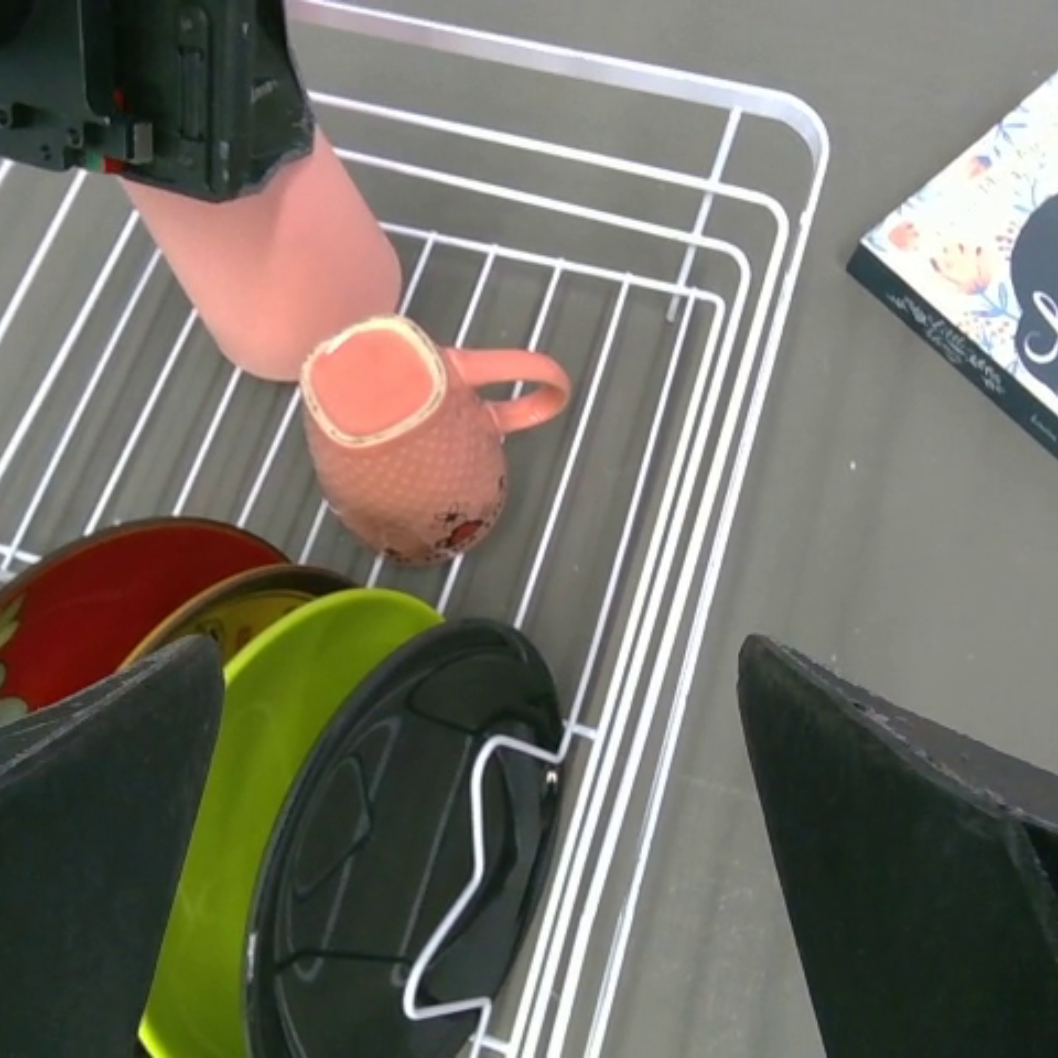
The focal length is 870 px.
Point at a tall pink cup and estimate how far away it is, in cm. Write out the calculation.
Pixel: (283, 265)
Edges: (186, 294), (358, 191)
Size in the image = sqrt((358 - 186)^2 + (294 - 191)^2) = 200 px
Real size ≈ 7.5 cm
Depth = focal length * real size / size in the image = 870 * 7.5 / 200 = 32.6 cm
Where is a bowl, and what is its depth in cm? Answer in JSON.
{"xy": [62, 627], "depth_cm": 24.2}
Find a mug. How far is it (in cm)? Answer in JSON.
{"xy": [404, 439], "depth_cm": 26.3}
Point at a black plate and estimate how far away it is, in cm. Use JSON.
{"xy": [371, 860], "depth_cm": 23.0}
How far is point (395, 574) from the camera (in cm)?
36.0
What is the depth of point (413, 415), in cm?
26.2
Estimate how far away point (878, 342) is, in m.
0.383
